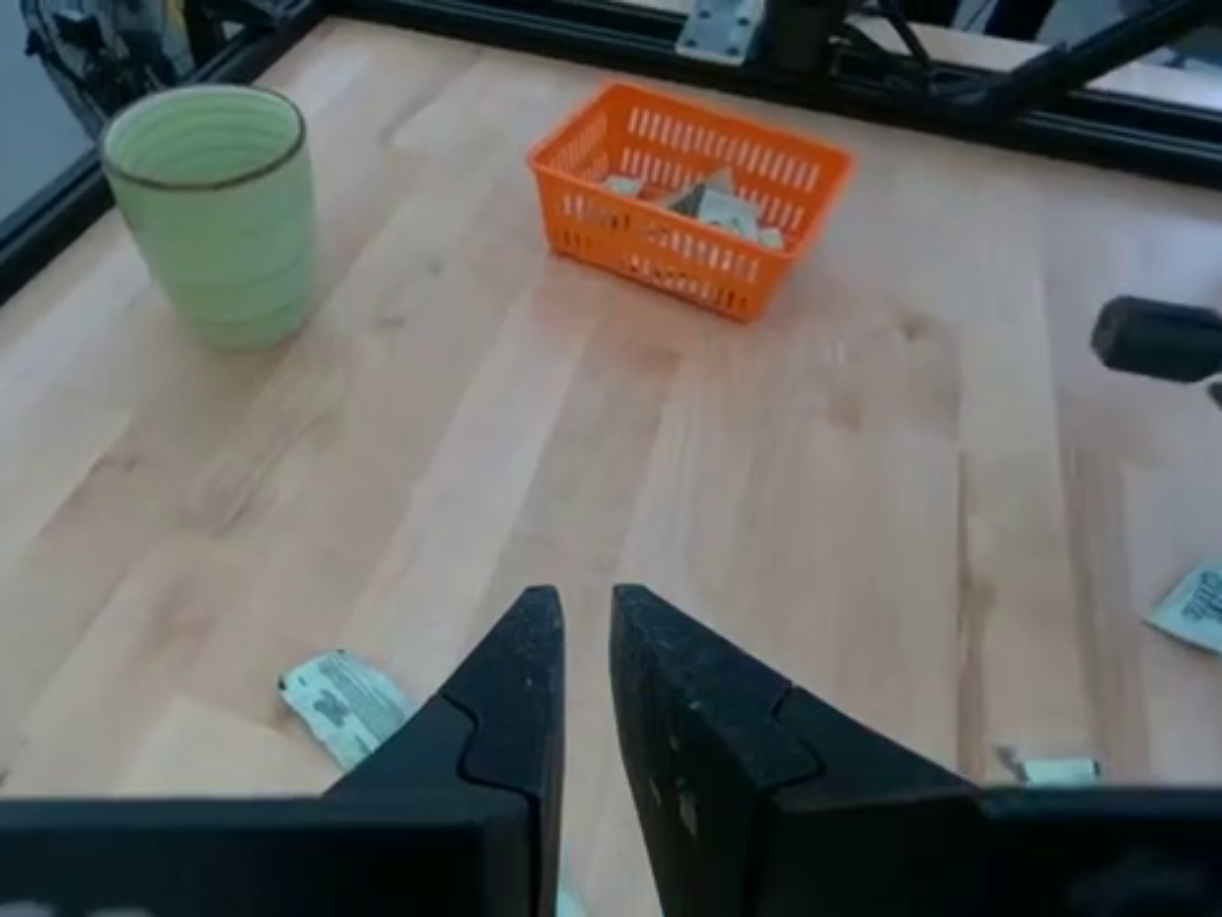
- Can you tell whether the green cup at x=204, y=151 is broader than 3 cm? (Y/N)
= Y
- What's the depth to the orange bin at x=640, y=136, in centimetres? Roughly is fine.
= 50
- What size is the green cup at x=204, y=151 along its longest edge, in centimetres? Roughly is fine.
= 12
